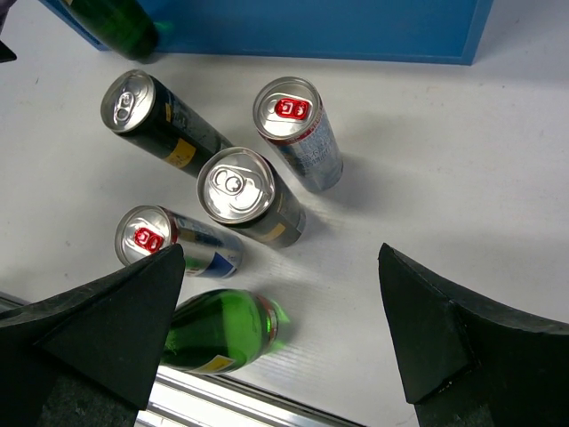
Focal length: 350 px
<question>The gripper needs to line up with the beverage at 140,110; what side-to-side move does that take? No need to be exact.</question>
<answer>Left 5 in</answer>
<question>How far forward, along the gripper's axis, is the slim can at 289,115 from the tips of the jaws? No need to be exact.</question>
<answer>About 5 in</answer>
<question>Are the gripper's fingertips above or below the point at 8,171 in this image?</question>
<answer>Below</answer>
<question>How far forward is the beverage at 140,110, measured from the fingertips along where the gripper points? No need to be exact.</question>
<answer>About 6 in</answer>
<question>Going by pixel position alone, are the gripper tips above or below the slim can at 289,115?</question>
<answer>Below</answer>
